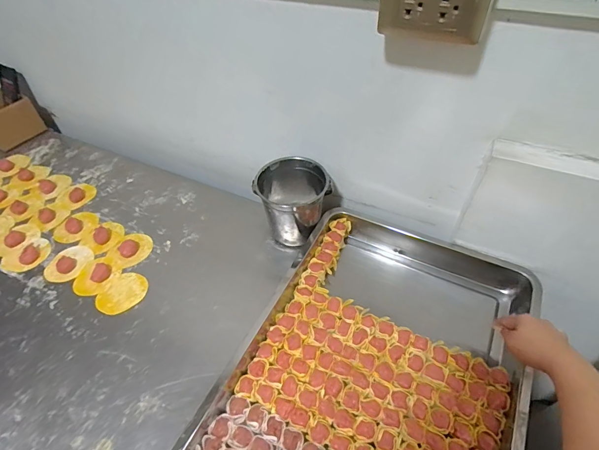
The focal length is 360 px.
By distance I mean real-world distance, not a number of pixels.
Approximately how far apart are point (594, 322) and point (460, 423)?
0.337m

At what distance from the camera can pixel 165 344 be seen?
1.969 feet

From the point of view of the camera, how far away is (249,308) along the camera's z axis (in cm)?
64.2

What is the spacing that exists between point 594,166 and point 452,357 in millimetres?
321

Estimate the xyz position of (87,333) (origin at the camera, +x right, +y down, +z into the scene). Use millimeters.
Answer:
(-365, 187, 614)

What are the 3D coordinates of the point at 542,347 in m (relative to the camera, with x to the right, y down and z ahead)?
(0.273, 0.138, 0.400)

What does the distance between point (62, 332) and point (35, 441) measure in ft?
0.542

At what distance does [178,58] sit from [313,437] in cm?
82.7

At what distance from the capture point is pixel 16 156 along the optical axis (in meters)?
0.922

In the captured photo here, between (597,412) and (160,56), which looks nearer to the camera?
(597,412)

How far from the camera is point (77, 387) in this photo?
557 millimetres

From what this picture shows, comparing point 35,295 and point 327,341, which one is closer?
point 327,341

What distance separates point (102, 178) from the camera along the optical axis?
86.6cm

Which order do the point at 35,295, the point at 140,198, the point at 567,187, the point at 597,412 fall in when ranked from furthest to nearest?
1. the point at 140,198
2. the point at 35,295
3. the point at 567,187
4. the point at 597,412

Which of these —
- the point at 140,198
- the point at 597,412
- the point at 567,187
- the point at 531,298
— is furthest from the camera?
the point at 140,198

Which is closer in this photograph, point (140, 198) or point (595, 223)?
point (595, 223)

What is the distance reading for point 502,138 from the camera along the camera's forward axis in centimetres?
51.2

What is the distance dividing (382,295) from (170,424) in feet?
1.340

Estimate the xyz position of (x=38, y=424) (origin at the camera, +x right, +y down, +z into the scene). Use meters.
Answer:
(-0.385, 0.294, 0.526)

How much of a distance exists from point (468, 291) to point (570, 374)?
0.280 m

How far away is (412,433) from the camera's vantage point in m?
0.471

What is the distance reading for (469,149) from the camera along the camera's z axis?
21.99 inches

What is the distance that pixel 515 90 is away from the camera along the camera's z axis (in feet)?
1.595
